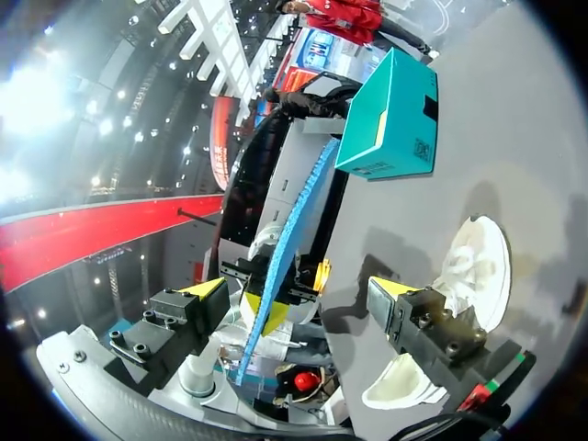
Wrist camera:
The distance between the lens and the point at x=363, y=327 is 0.43 m.
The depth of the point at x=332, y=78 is 2.41 m.
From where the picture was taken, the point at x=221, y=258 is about 2.62 m away.
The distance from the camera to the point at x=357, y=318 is 0.48 m.
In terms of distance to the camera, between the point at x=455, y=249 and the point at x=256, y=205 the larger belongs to the point at x=256, y=205.
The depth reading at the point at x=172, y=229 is 5.85 m.
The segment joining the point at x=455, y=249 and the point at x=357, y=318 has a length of 0.39 m.
